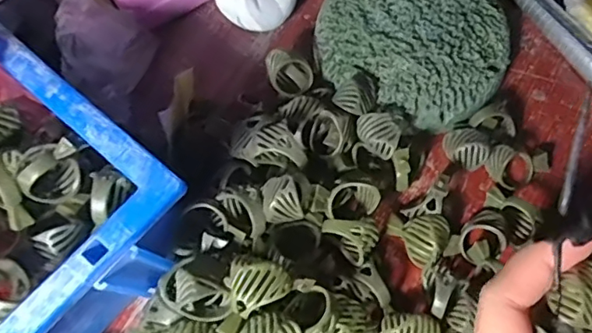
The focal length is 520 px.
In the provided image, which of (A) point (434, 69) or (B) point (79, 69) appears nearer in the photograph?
(A) point (434, 69)

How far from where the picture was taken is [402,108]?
0.257 metres

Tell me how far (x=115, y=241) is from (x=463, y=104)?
0.545 feet

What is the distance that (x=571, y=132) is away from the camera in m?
0.263

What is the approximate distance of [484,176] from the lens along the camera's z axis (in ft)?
0.858

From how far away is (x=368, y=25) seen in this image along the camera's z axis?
271 millimetres

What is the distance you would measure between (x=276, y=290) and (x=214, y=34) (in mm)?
160

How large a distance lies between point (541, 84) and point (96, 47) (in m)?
0.238

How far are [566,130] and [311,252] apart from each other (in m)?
0.150

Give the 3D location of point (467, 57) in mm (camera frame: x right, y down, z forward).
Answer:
(90, -57, 257)

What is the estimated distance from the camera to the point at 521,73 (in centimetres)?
27.6

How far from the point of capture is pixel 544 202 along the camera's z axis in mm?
255

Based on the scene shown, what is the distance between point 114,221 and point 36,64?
72 millimetres

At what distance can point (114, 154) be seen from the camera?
0.203 metres

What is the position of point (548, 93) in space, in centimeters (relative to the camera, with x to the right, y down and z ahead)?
(14.2, -4.0, 27.1)

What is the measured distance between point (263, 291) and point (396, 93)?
0.113 m

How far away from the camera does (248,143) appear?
0.243 meters

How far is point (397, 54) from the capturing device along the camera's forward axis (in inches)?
10.27

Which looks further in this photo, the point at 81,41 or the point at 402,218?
the point at 81,41

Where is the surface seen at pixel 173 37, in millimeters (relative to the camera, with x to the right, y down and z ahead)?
(-67, -75, 309)
